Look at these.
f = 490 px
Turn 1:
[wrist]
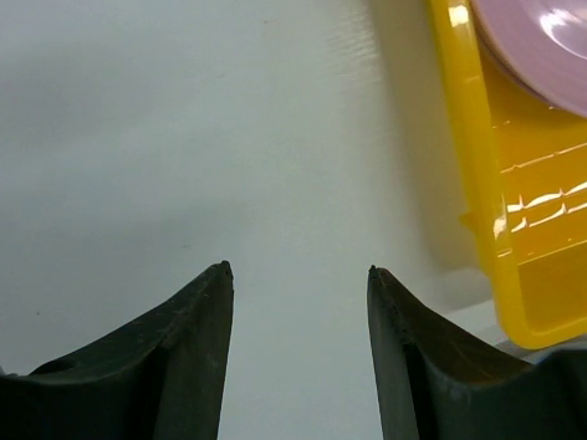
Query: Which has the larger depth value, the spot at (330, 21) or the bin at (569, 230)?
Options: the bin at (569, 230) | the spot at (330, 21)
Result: the bin at (569, 230)
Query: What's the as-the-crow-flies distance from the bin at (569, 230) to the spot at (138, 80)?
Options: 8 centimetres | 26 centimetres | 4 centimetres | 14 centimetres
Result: 26 centimetres
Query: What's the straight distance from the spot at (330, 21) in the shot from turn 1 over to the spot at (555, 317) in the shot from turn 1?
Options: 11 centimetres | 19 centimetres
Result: 19 centimetres
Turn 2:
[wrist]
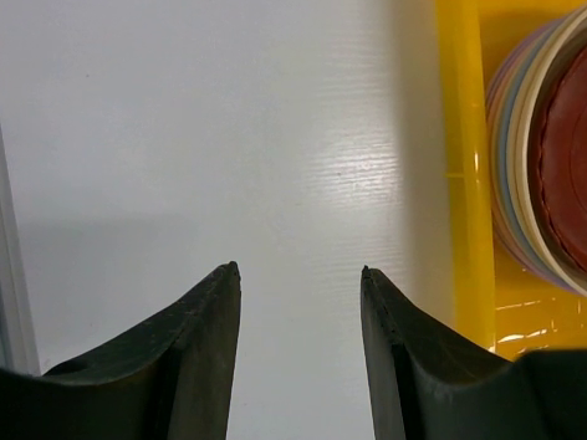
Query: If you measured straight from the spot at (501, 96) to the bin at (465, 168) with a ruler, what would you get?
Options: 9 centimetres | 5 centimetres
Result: 5 centimetres
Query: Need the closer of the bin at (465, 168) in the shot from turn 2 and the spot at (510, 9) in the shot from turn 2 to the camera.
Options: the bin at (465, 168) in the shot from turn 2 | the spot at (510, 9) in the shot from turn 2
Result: the bin at (465, 168) in the shot from turn 2
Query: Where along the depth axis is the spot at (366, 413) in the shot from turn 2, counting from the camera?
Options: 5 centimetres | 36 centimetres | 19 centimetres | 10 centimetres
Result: 36 centimetres
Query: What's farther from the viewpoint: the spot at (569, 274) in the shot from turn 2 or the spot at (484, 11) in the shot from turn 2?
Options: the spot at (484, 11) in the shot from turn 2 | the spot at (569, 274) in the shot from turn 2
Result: the spot at (484, 11) in the shot from turn 2
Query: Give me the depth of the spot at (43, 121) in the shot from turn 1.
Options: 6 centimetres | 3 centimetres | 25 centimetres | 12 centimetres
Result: 25 centimetres
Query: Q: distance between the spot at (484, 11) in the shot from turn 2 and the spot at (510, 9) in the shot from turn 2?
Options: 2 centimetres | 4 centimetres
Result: 2 centimetres
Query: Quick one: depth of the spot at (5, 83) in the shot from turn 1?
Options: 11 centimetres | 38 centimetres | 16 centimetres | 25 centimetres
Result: 25 centimetres
